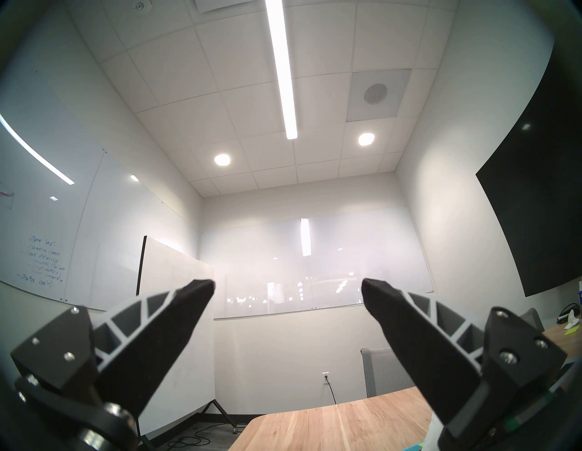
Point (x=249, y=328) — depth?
~2618 millimeters
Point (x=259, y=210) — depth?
~3290 millimeters
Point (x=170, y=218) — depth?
~2507 millimeters
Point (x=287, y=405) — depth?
~2217 millimeters
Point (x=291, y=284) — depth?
~2790 millimeters
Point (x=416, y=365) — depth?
~69 millimeters
